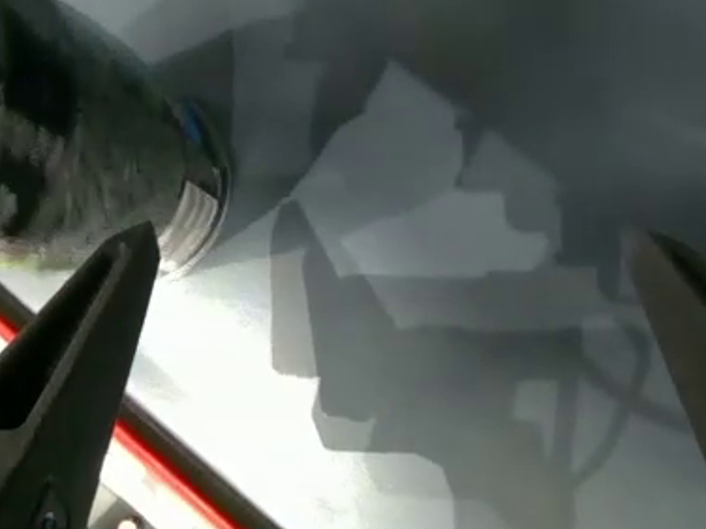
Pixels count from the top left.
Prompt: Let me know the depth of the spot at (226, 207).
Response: 21.3 cm or so.

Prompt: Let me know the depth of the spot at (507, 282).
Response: 21.0 cm or so.

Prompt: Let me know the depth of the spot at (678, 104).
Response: 21.4 cm or so.

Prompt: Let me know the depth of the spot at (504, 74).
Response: 21.9 cm or so.

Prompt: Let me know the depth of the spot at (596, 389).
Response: 20.4 cm or so.

